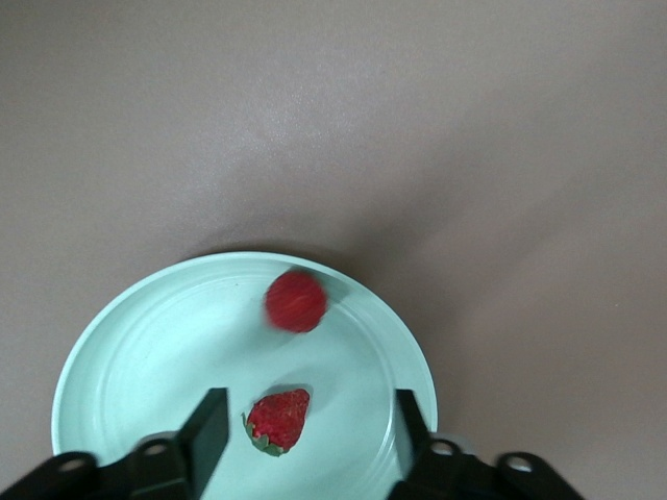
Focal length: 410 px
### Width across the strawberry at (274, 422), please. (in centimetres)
3.9

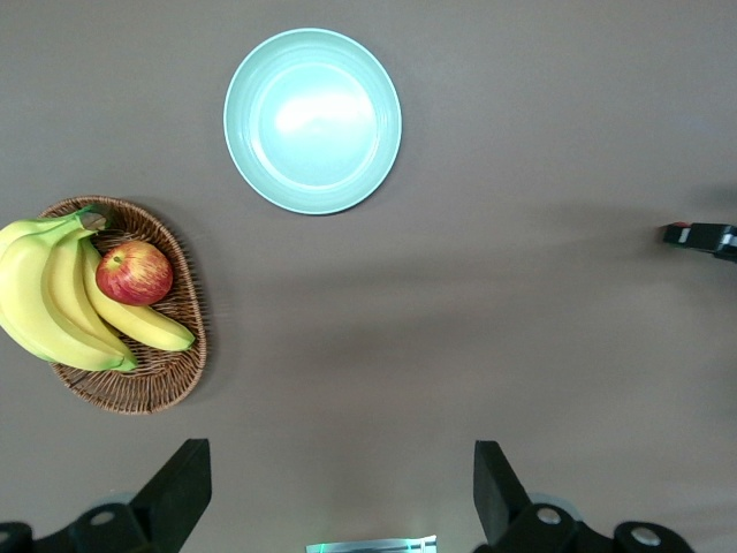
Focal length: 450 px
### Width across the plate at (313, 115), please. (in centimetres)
19.7

